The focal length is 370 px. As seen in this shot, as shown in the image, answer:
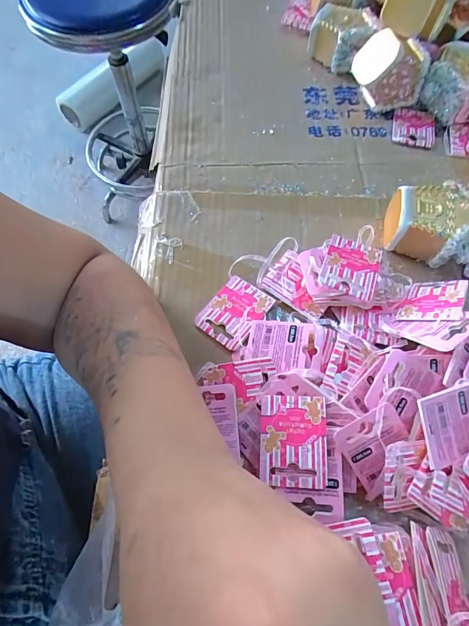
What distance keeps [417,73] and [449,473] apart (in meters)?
0.411

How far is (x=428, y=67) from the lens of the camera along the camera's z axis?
0.409 metres

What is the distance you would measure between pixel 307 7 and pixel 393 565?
2.180 ft

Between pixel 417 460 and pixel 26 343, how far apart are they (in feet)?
0.952

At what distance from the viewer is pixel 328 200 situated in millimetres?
385

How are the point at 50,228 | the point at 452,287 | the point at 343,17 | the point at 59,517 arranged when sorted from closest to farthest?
1. the point at 50,228
2. the point at 452,287
3. the point at 59,517
4. the point at 343,17

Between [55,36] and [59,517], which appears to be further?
[55,36]

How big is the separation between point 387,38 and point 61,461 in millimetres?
561

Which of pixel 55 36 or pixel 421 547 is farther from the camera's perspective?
pixel 55 36

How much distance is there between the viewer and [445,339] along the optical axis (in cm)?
26.7

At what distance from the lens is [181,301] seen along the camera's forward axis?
13.09 inches

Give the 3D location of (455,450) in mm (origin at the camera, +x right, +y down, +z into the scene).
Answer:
(144, 89, 241)

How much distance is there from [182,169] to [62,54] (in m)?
1.491

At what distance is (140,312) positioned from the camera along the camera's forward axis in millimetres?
245

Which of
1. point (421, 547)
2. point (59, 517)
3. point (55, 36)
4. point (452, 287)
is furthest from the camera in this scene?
point (55, 36)

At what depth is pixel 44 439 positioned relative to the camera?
1.249 ft

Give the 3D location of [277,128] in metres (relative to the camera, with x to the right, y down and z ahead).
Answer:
(0.050, -0.216, 0.435)

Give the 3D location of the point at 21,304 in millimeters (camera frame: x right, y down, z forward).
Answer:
(-138, -5, 240)

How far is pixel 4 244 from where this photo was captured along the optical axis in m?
0.237

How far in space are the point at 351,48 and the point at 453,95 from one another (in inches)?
5.25

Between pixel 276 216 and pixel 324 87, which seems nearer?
pixel 276 216

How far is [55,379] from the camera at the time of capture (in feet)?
1.370

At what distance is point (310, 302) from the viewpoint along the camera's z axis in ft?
1.056
